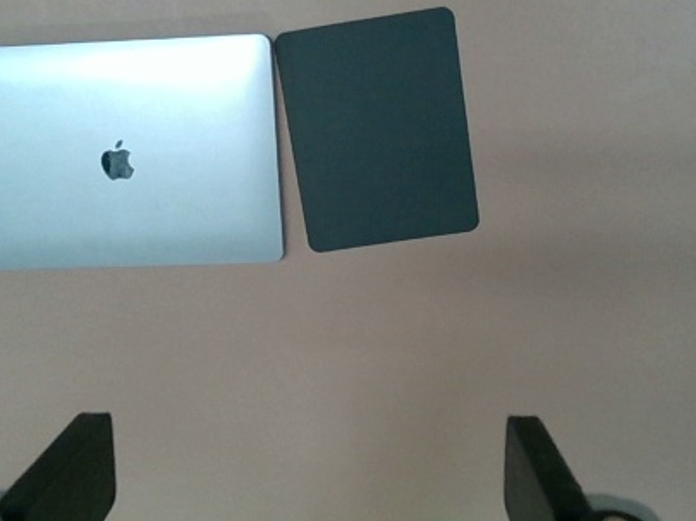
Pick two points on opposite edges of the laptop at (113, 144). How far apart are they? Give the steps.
Physical size ~ 21.1 cm
Opposite edges: (108, 41), (119, 264)
Size in the image = sqrt((119 - 108)**2 + (264 - 41)**2) = 223 px
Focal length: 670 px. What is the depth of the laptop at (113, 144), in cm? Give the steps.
Depth = focal length * physical size / size in the image = 670 * 21.1 / 223 = 63.4 cm
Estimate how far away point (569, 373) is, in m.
0.661
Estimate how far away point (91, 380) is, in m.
0.676
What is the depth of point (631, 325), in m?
0.651
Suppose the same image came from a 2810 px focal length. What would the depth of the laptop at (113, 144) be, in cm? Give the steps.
Depth = focal length * physical size / size in the image = 2810 * 21.1 / 223 = 265.9 cm
